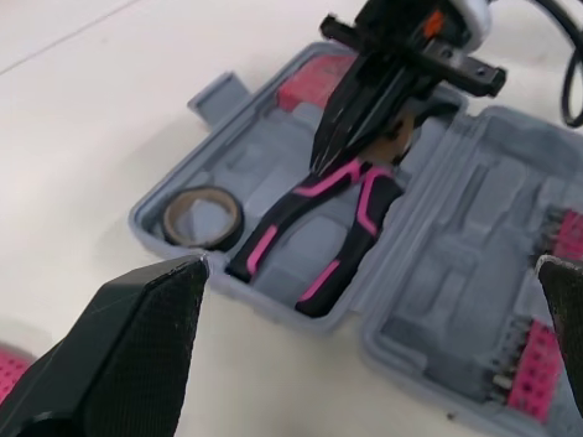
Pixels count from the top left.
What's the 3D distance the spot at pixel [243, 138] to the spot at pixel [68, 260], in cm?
11.8cm or so.
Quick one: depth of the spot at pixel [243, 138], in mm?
299mm from the camera.
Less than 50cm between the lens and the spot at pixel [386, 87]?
Yes.
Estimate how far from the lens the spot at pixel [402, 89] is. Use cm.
Estimated at 25.0cm.
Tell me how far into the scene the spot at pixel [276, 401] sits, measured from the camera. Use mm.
Depth: 207mm.
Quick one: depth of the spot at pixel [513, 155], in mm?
291mm or so.
